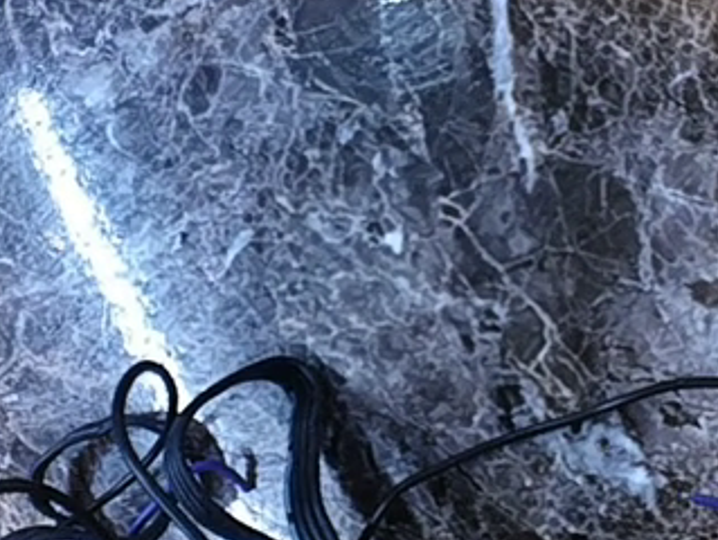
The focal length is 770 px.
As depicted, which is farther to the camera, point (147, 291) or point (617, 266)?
point (147, 291)

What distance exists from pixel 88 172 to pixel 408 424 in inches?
3.40

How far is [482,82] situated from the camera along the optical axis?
0.136m

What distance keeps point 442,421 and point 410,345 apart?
0.015m

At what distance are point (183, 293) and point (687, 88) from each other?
103 millimetres

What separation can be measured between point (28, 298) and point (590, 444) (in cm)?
12.2

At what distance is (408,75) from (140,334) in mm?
74

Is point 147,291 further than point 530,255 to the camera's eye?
Yes

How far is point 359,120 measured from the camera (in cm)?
14.3

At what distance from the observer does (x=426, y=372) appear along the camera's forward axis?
13.5 centimetres

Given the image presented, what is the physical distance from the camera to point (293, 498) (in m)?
0.134

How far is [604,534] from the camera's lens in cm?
12.4

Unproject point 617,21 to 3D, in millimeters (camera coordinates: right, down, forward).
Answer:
(47, -45, 130)

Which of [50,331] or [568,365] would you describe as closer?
[568,365]

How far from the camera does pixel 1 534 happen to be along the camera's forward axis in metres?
0.162

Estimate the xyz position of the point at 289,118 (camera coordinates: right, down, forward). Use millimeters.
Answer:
(-14, -29, 147)

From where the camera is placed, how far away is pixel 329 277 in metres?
0.142

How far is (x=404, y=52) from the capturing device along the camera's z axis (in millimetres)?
141

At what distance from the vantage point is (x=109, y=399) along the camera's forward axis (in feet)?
0.508

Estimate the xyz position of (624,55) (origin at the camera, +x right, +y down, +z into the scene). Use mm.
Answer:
(47, -39, 129)

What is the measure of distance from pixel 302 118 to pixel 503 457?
73 mm
